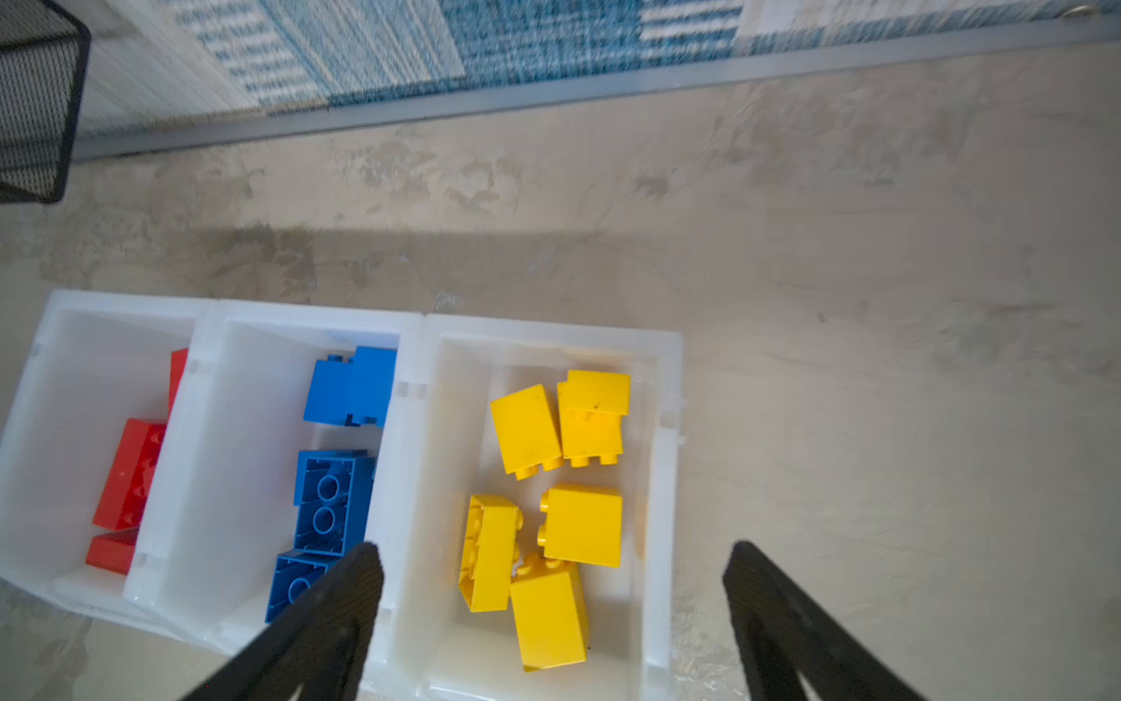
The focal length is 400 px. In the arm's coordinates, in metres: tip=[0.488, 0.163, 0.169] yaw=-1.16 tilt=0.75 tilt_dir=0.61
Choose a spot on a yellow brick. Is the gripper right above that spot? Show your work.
Yellow brick: pixel (581, 529)
Spot straight below the gripper: (590, 510)
Gap right in the image ~ -0.005 m
Gap up in the image ~ -0.009 m
Image right, in the arm's axes = (cos(yaw), sin(yaw)) = (cos(-1.16), sin(-1.16)) = (0.399, -0.917)
Image up, in the arm's axes = (-sin(yaw), cos(yaw)) = (0.917, 0.399)
Move = gap right * image right + gap up * image up = -0.005 * (0.399, -0.917) + (-0.009) * (0.917, 0.399) = (-0.010, 0.001) m
Target = tip + move = (0.488, 0.163) + (-0.010, 0.001) = (0.478, 0.164) m
Distance to move = sqrt((-0.010)**2 + 0.001**2) = 0.010 m
Lined up (within 0.02 m)? 0.010 < 0.02, so yes
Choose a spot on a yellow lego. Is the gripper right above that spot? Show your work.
Yellow lego: pixel (546, 592)
Spot straight below the gripper: (590, 510)
Gap right in the image ~ -0.024 m
Gap up in the image ~ -0.037 m
Image right, in the arm's axes = (cos(yaw), sin(yaw)) = (cos(-1.16), sin(-1.16)) = (0.399, -0.917)
Image up, in the arm's axes = (-sin(yaw), cos(yaw)) = (0.917, 0.399)
Move = gap right * image right + gap up * image up = -0.024 * (0.399, -0.917) + (-0.037) * (0.917, 0.399) = (-0.044, 0.007) m
Target = tip + move = (0.488, 0.163) + (-0.044, 0.007) = (0.444, 0.170) m
Distance to move = sqrt((-0.044)**2 + 0.007**2) = 0.045 m
Lined up (within 0.02 m)? 0.045 >= 0.02, so no
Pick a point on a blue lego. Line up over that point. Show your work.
Blue lego: pixel (301, 568)
Spot straight below the gripper: (590, 510)
Gap right in the image ~ -0.165 m
Gap up in the image ~ -0.032 m
Image right, in the arm's axes = (cos(yaw), sin(yaw)) = (cos(-1.16), sin(-1.16)) = (0.399, -0.917)
Image up, in the arm's axes = (-sin(yaw), cos(yaw)) = (0.917, 0.399)
Move = gap right * image right + gap up * image up = -0.165 * (0.399, -0.917) + (-0.032) * (0.917, 0.399) = (-0.095, 0.139) m
Target = tip + move = (0.488, 0.163) + (-0.095, 0.139) = (0.393, 0.302) m
Distance to move = sqrt((-0.095)**2 + 0.139**2) = 0.168 m
Lined up before the move (within 0.02 m)? 0.168 >= 0.02, so no
